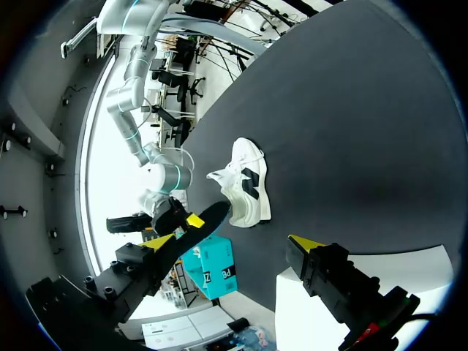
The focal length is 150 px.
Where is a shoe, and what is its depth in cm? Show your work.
Location: (241, 180)
Edge pixels: (232, 159), (263, 220)
Span in pixels = √((263 - 232)² + (220 - 159)²) = 68 px
Physical span ≈ 21.7 cm
Distance from the camera = focal length × physical span / span in pixels = 150 × 21.7 / 68 = 47.9 cm
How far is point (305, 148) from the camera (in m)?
0.355
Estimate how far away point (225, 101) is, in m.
0.654
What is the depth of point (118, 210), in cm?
260.0
